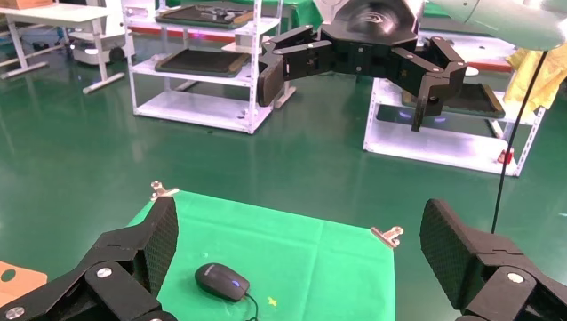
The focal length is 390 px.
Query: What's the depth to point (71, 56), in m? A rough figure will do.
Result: 4.1 metres.
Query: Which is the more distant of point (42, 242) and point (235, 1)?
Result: Point (235, 1).
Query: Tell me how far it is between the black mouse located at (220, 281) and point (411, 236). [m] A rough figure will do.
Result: 1.5 metres.
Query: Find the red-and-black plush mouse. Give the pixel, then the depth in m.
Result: Red-and-black plush mouse not found.
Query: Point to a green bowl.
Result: No green bowl visible.
